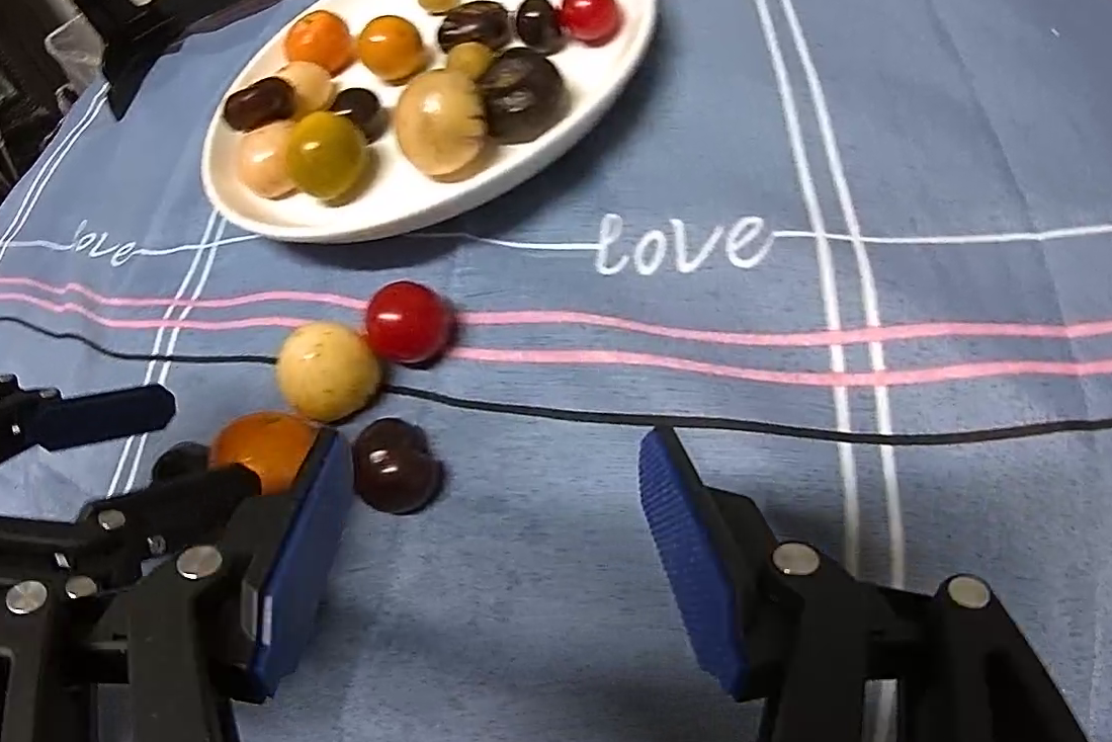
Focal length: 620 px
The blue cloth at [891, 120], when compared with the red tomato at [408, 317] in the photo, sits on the right.
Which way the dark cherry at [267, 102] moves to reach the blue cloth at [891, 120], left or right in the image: right.
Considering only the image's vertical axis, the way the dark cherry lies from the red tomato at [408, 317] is up.
